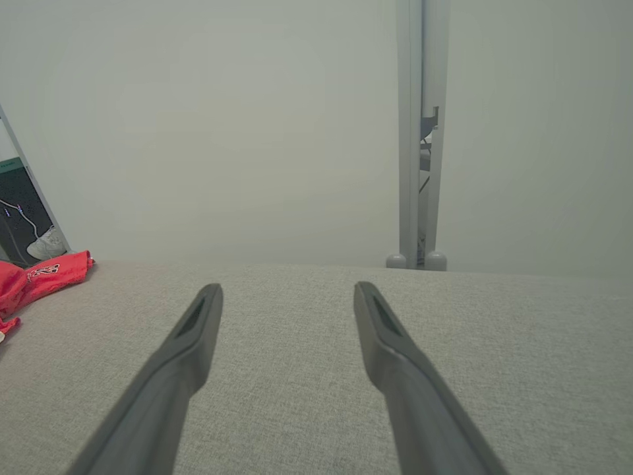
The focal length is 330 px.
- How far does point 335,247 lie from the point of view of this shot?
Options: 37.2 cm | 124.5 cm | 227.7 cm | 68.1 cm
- 68.1 cm
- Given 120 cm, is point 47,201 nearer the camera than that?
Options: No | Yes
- Yes
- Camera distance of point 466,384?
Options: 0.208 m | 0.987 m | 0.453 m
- 0.208 m
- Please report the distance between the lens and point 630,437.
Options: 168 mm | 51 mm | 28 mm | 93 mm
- 168 mm
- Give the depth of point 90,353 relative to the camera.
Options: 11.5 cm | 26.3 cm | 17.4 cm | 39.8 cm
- 26.3 cm
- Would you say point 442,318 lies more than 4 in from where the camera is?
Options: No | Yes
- Yes
